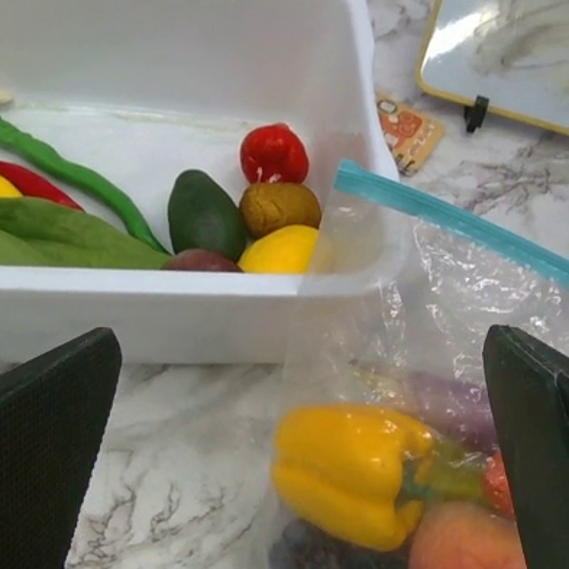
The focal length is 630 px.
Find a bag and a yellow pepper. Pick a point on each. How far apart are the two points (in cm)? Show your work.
Bag: pixel (387, 513), depth ≈ 30.7 cm
Yellow pepper: pixel (353, 449), depth ≈ 31.2 cm
Gap in the image plane ≈ 3.4 cm
Depth gap = 31.2 - 30.7 = 0.5 cm
Distance = sqrt(gap in the image plane^2 + depth gap^2) = sqrt(3.4^2 + 0.5^2) = 3.4 cm
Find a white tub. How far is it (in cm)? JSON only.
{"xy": [157, 49], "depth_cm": 53.7}
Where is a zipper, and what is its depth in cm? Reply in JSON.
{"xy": [369, 187], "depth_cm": 30.9}
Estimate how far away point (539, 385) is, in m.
0.113
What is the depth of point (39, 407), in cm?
10.6
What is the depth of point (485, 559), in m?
0.292
